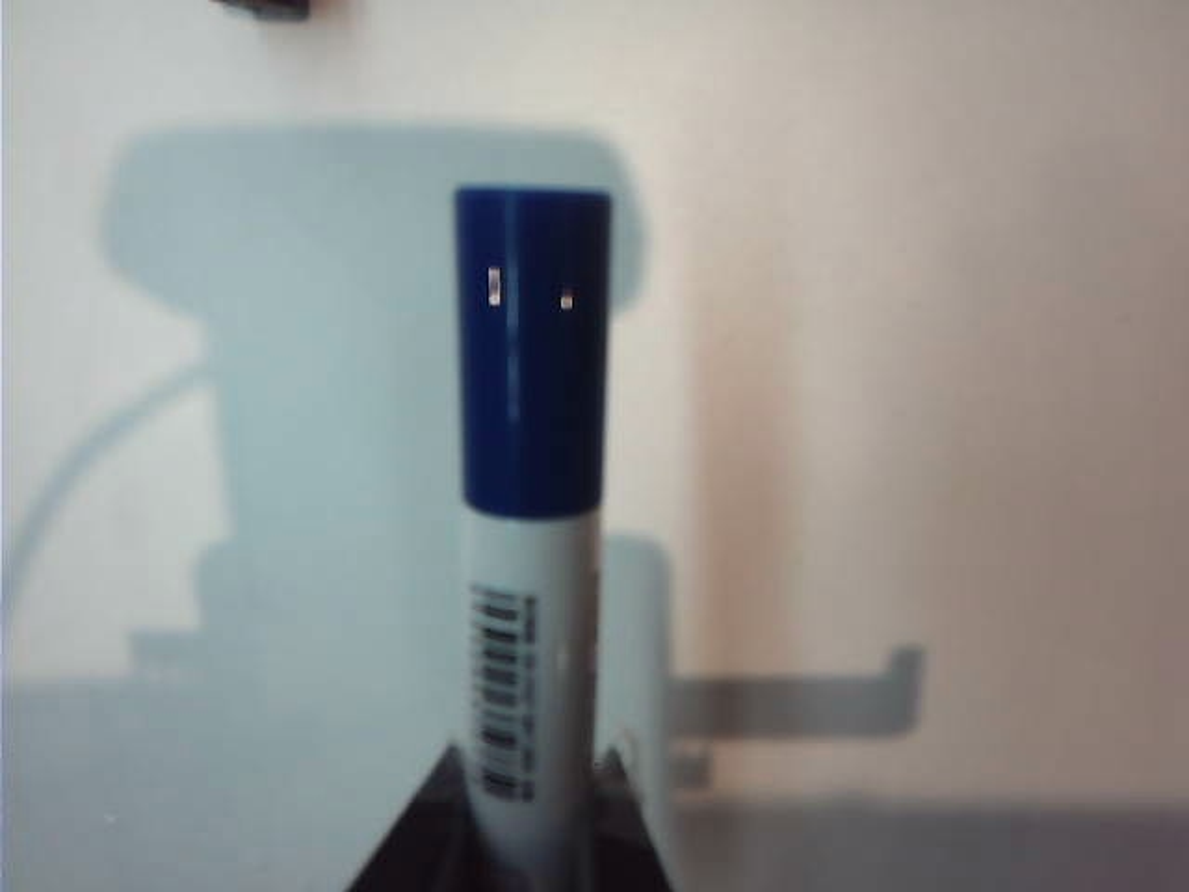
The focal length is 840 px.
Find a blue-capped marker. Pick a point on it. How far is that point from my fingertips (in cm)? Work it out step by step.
Where the fingertips would meet: pixel (527, 786), depth ≈ 9.5 cm
Blue-capped marker: pixel (530, 242), depth ≈ 7.2 cm
Ahead = object depth − fingertip depth = 7.2 − 9.5 = -2.3 cm
Right of the fingertips ≈ 0.2 cm
Down from the fingertips ≈ -5.5 cm
Distance = √(ahead² + right² + down²) = √((-2.3)² + 0.2² + (-5.5)²) = 6.0 cm
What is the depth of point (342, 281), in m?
0.14
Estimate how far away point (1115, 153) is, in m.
0.14
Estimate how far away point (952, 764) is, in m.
0.17
